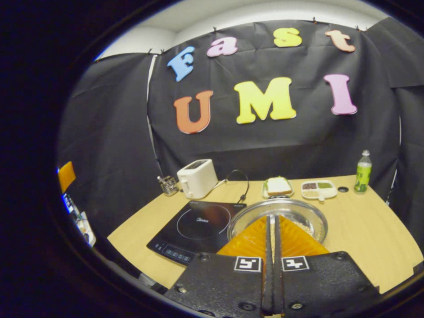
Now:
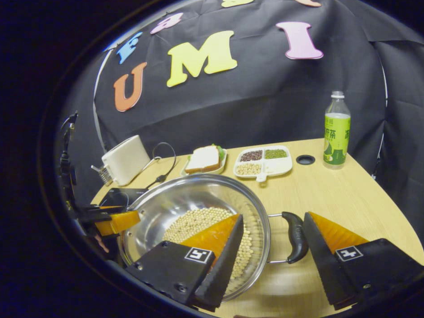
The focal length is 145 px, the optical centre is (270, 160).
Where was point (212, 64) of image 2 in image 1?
[276, 111]
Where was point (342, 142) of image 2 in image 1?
[366, 179]
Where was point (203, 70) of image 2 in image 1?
[269, 115]
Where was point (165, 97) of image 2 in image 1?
[232, 130]
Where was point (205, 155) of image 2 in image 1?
[278, 183]
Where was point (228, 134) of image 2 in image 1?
[287, 168]
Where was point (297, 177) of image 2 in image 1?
[340, 199]
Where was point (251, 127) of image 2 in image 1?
[303, 164]
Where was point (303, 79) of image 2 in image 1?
[342, 131]
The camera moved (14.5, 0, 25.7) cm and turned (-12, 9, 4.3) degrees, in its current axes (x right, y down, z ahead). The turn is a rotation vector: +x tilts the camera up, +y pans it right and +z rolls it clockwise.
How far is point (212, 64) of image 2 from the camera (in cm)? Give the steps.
In image 1: (276, 111)
Lens distortion: too large to triangulate
Depth by eye ~ 47.2 cm
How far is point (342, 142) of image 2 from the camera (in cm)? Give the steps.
In image 1: (366, 179)
Lens distortion: too large to triangulate
Depth by eye ~ 30.1 cm
